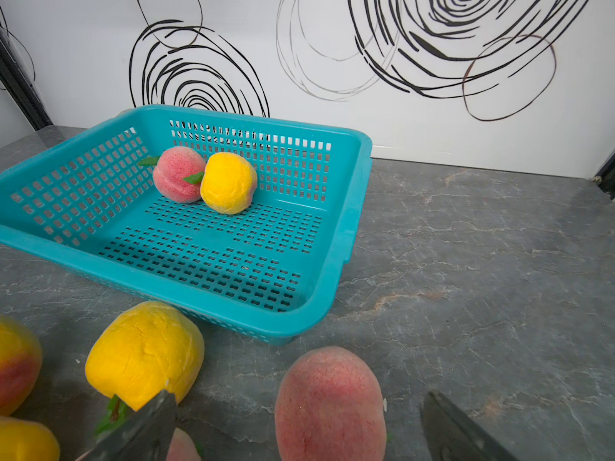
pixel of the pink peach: (x=329, y=402)
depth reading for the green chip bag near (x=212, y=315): not in the image
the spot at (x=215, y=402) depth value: 21.1 centimeters
